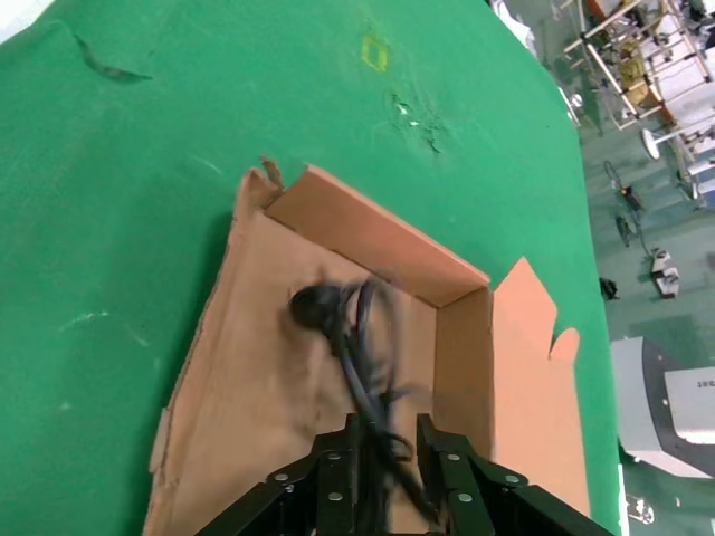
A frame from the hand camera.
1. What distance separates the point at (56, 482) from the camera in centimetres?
18.3 cm.
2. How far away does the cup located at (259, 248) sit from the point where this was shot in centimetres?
Not found.
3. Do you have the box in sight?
Yes.
